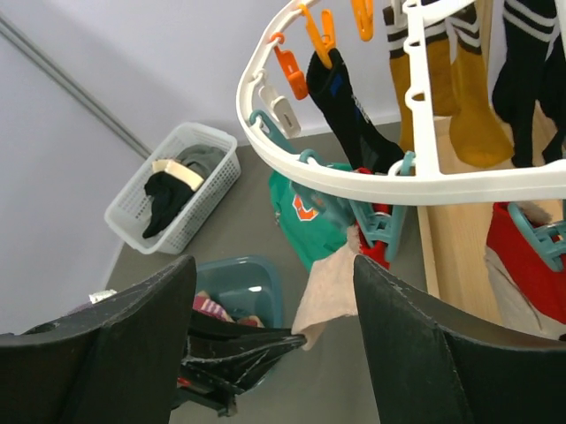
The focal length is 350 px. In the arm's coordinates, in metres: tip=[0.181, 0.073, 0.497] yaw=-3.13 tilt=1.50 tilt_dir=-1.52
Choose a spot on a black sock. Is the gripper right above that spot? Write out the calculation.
Black sock: pixel (366, 147)
Where the gripper would land: (407, 400)
Gap right in the image ≈ 0.030 m, after correcting for the viewing angle (in raw pixels, the point is left of the landing spot)
Gap up in the image ≈ 0.280 m
Image right, in the arm's axes = (cos(yaw), sin(yaw)) = (cos(-3.13), sin(-3.13)) = (-1.000, -0.012)
Image up, in the arm's axes = (-sin(yaw), cos(yaw)) = (0.012, -1.000)
Move = gap right * image right + gap up * image up = 0.030 * (-1.000, -0.012) + 0.280 * (0.012, -1.000) = (-0.027, -0.280) m
New position = tip + move = (0.181, 0.073) + (-0.027, -0.280) = (0.154, -0.207) m
Distance to move = sqrt((-0.027)^2 + (-0.280)^2) = 0.281 m
Lined up (within 0.02 m)? 0.281 >= 0.02, so no
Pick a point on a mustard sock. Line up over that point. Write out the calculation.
Mustard sock: pixel (480, 143)
Where the gripper would land: (407, 400)
Gap right in the image ≈ 0.178 m
Gap up in the image ≈ 0.287 m
Image right, in the arm's axes = (cos(yaw), sin(yaw)) = (cos(-3.13), sin(-3.13)) = (-1.000, -0.012)
Image up, in the arm's axes = (-sin(yaw), cos(yaw)) = (0.012, -1.000)
Move = gap right * image right + gap up * image up = 0.178 * (-1.000, -0.012) + 0.287 * (0.012, -1.000) = (-0.175, -0.289) m
New position = tip + move = (0.181, 0.073) + (-0.175, -0.289) = (0.006, -0.216) m
Distance to move = sqrt((-0.175)^2 + (-0.289)^2) = 0.338 m
Lined up already (within 0.02 m)? 0.338 >= 0.02, so no
